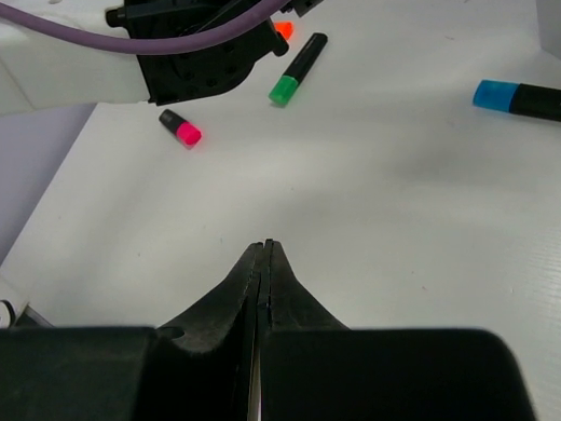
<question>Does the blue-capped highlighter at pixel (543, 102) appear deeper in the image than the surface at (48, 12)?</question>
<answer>Yes.</answer>
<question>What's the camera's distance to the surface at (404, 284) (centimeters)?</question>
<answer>35.0 cm.</answer>
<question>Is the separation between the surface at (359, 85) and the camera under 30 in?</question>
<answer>Yes.</answer>
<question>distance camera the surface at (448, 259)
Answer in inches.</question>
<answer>13.4 in.</answer>
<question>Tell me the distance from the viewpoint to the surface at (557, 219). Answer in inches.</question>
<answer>12.2 in.</answer>
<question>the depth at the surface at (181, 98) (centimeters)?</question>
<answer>24.8 cm.</answer>
